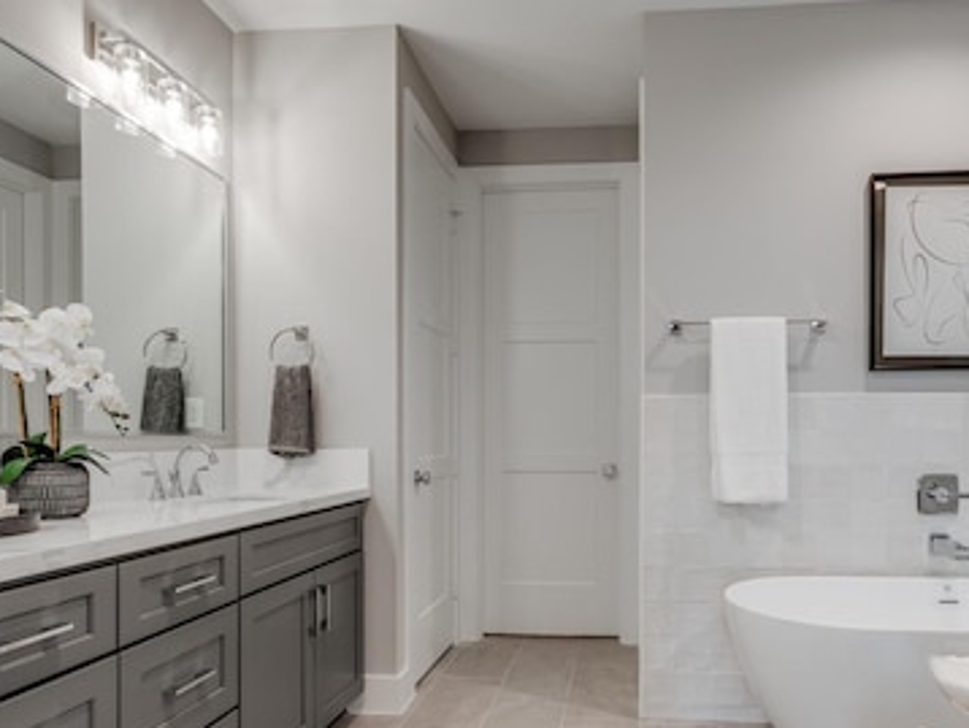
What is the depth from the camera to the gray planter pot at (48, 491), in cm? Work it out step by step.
Opposite edges: (7, 491), (90, 491)
Physical size across the line of sight ≈ 19.7 cm
Size in pixels = 90 - 7 = 83 px
Focal length ≈ 740 px
Distance from the camera = focal length · physical size / size in pixels = 740 · 19.7 / 83 = 175.6 cm
